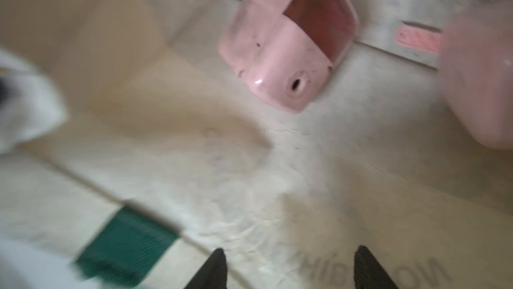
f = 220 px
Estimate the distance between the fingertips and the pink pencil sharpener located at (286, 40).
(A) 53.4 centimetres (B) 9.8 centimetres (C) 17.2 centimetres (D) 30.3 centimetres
B
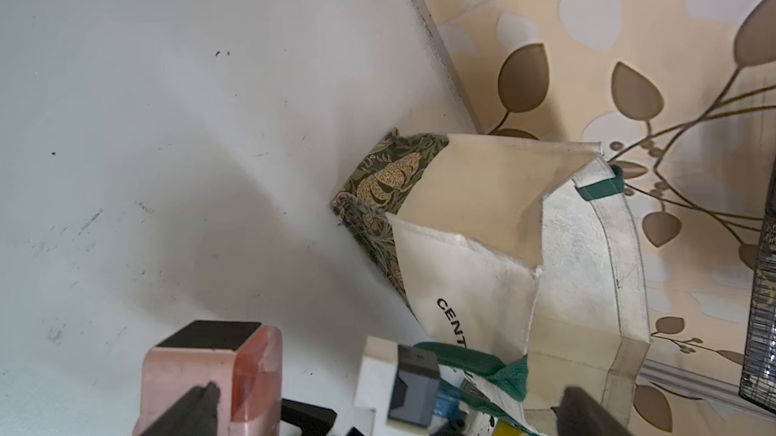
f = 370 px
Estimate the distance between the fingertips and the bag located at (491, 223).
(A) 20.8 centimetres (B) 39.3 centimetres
A
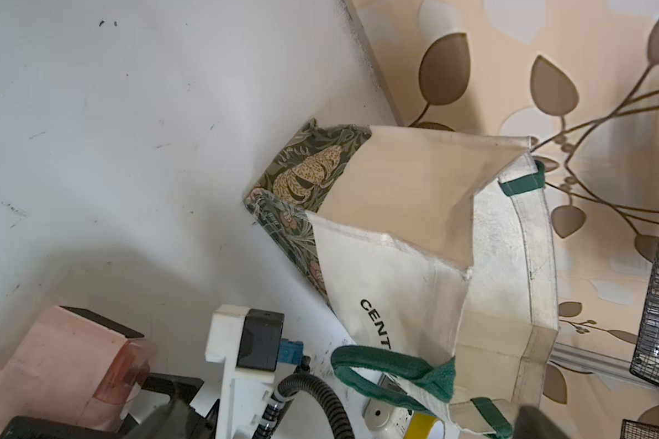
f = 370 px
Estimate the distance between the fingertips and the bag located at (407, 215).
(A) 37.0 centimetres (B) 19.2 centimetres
B
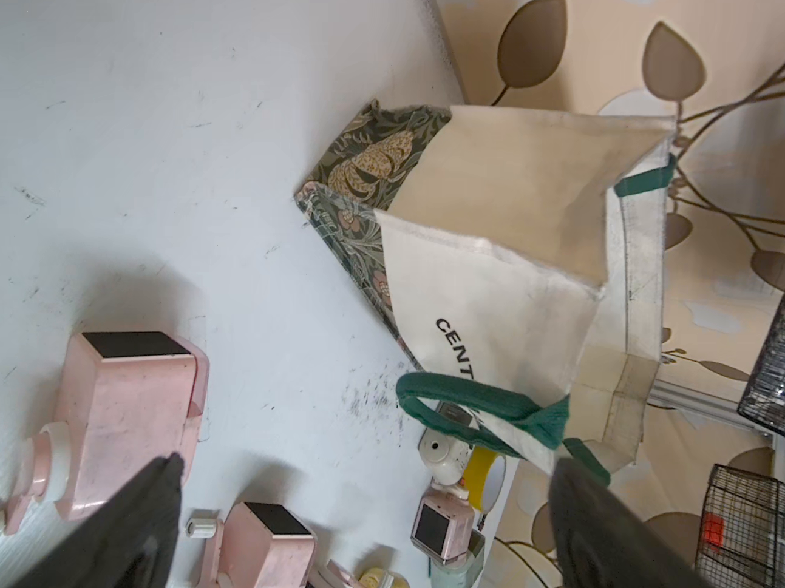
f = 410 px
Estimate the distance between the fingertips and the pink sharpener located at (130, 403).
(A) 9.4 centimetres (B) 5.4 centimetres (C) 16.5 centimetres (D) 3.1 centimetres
C
